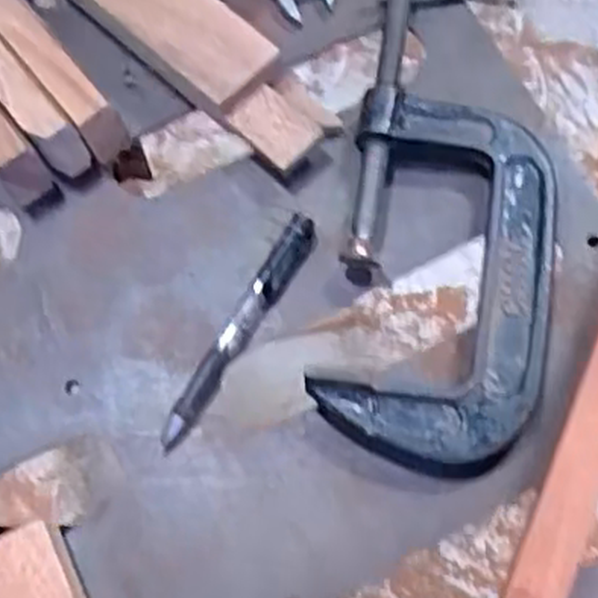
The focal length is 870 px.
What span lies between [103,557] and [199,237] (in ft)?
0.563

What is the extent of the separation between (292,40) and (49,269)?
0.192 metres

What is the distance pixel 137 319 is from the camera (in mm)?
457

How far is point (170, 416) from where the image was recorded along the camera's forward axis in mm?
419

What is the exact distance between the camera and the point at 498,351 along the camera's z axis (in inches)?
16.22

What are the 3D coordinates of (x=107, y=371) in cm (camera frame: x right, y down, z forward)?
(-9.6, 3.7, 44.5)

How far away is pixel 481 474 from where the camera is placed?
40.2 centimetres

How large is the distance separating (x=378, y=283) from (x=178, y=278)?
4.13 inches

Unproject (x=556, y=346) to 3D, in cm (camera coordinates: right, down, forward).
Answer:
(12.8, 2.4, 42.0)

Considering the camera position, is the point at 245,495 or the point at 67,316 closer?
the point at 245,495

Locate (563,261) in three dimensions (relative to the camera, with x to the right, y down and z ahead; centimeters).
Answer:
(14.0, -1.9, 44.9)

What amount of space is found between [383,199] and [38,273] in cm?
18.8

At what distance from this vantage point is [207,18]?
0.478m

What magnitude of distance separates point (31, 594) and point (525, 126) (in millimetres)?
338

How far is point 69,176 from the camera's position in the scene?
0.487 metres

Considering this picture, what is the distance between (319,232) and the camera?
0.458 metres

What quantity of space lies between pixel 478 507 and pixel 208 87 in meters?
0.253

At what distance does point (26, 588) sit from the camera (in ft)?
1.262

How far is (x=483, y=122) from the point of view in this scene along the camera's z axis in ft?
1.527
